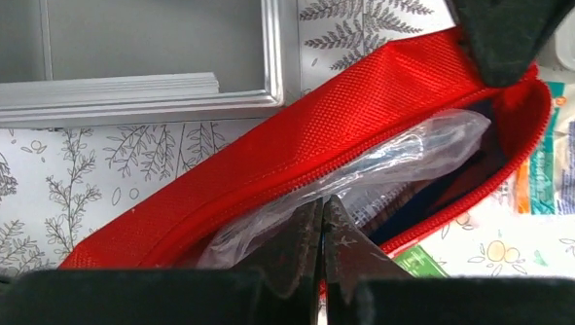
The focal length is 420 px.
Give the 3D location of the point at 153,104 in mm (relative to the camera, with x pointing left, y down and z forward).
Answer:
(44, -19, 144)

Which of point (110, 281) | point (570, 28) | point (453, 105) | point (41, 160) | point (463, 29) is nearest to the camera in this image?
point (110, 281)

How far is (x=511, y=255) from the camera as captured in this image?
9.52 inches

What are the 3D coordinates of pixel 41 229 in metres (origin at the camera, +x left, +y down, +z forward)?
(0.151, 0.041, 0.273)

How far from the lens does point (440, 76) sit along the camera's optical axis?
5.38 inches

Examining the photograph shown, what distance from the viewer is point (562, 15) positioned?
115 millimetres

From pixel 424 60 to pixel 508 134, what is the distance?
44 millimetres

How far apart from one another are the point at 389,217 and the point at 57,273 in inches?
4.96

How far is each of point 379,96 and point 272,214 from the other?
51 mm

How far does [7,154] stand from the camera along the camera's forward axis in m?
0.272

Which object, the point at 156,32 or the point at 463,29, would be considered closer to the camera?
the point at 463,29

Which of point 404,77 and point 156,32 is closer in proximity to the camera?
point 404,77

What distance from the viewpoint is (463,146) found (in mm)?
138

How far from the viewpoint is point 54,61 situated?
0.855ft

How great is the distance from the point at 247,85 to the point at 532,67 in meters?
0.156

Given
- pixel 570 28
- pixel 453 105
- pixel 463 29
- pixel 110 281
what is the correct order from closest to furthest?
pixel 110 281
pixel 463 29
pixel 453 105
pixel 570 28

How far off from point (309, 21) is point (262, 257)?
0.615ft

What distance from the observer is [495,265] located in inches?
9.58

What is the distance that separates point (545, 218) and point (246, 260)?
0.221 metres

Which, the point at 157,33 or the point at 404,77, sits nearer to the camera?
the point at 404,77

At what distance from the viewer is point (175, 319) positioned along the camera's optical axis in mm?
33

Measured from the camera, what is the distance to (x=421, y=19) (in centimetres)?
23.8

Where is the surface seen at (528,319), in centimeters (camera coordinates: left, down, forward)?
(-1.9, 1.2, 3.1)
